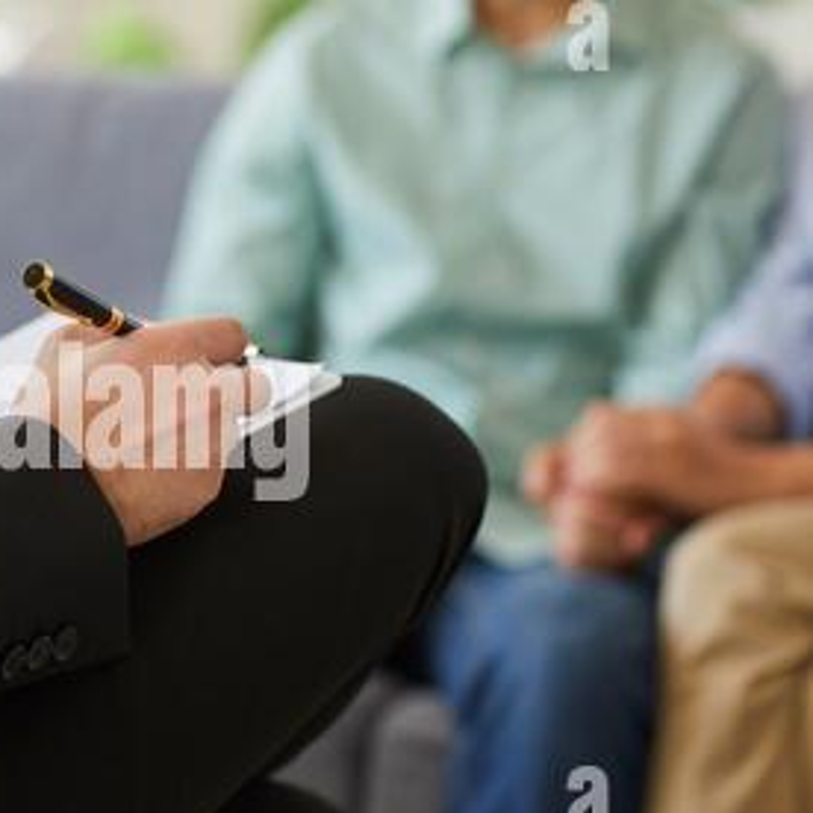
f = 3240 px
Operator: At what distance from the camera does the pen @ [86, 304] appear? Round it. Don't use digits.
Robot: one hundred fifty-nine centimetres
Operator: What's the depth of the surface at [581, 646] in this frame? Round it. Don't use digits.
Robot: two hundred forty centimetres
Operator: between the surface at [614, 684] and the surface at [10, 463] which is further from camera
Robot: the surface at [614, 684]
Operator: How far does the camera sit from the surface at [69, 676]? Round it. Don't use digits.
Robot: one hundred fifty centimetres
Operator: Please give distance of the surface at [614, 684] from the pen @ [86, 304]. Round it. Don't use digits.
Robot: ninety-one centimetres
